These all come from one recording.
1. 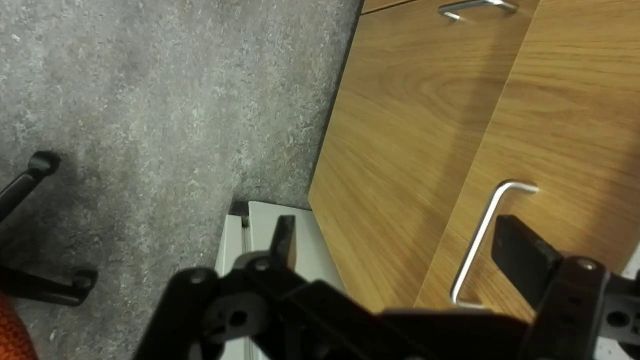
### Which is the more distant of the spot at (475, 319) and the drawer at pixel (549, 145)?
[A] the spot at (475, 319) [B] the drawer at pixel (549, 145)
[B] the drawer at pixel (549, 145)

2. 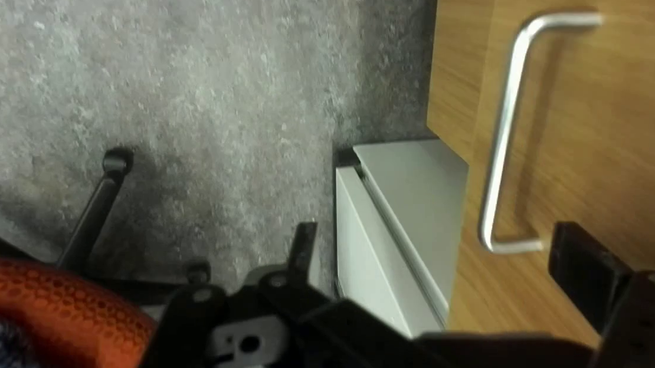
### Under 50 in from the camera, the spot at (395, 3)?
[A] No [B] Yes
[B] Yes

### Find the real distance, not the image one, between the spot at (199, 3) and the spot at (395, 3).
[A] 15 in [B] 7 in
[A] 15 in

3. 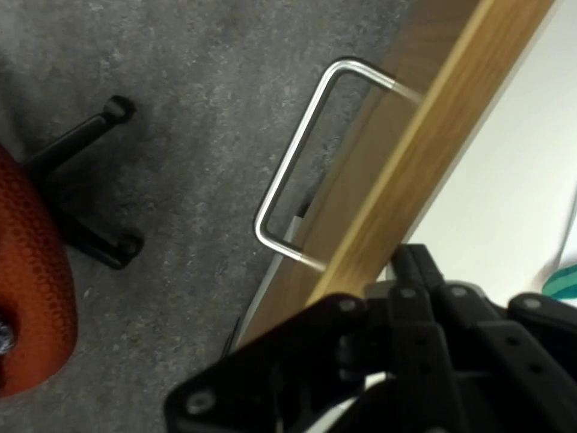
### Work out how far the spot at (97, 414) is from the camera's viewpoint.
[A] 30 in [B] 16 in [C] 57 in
[C] 57 in

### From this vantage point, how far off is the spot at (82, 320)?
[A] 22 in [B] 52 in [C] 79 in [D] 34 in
[B] 52 in

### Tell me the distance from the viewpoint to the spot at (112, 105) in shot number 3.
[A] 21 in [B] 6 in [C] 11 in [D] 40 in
[D] 40 in

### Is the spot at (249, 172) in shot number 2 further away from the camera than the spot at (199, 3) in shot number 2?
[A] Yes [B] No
[A] Yes

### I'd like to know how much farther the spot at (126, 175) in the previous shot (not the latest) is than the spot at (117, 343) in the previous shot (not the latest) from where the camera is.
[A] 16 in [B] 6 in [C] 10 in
[A] 16 in

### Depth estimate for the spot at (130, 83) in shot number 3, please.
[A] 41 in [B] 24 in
[A] 41 in

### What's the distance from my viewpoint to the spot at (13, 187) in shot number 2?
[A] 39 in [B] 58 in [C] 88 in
[A] 39 in

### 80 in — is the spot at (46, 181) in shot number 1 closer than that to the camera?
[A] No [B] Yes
[B] Yes

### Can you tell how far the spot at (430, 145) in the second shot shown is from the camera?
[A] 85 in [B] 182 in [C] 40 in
[C] 40 in

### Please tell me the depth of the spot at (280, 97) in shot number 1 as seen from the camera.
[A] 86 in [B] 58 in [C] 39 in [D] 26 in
[C] 39 in

